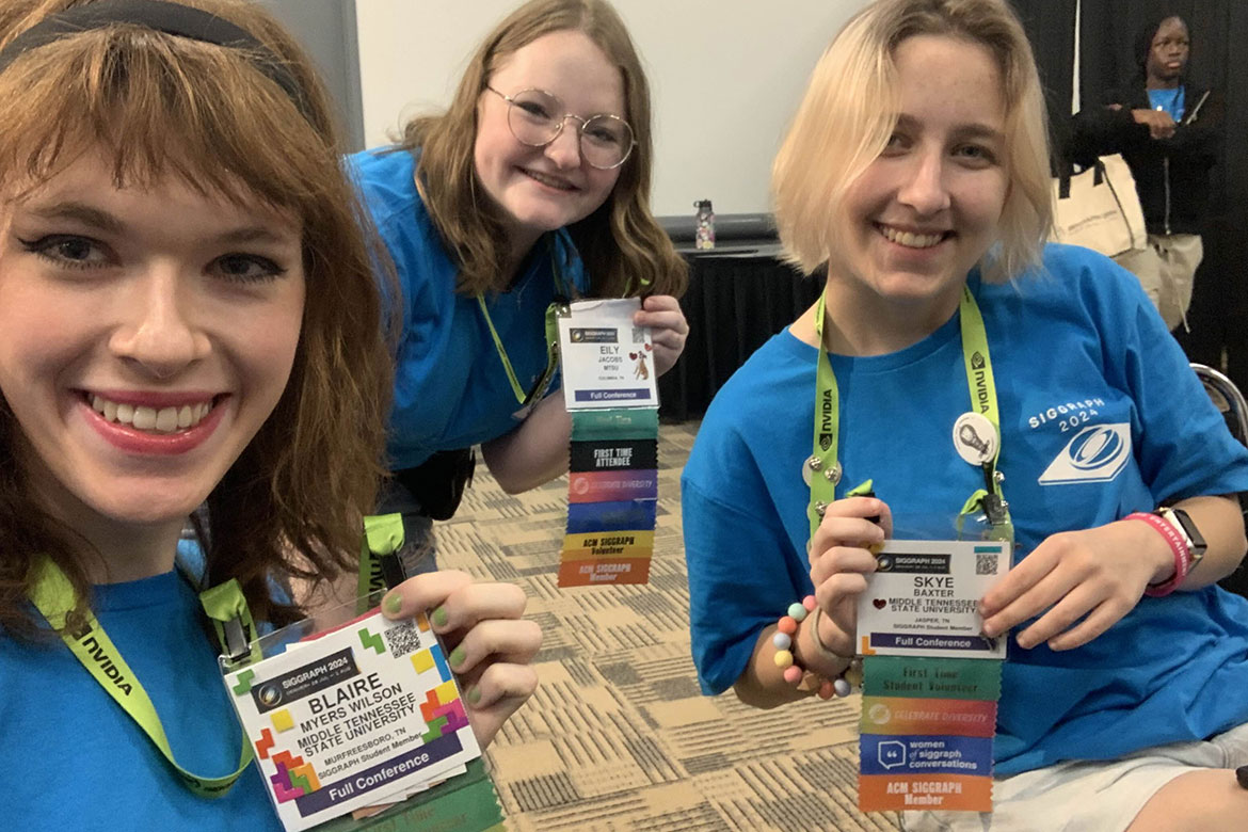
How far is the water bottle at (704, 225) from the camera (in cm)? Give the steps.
Endpoints: (704, 199), (705, 250)
Physical size: about 30.1 cm
Apparent size = sqrt((705 - 704)^2 + (250 - 199)^2) = 51 px
Focal length: about 970 px
Depth = focal length * physical size / apparent size = 970 * 30.1 / 51 = 572.5 cm
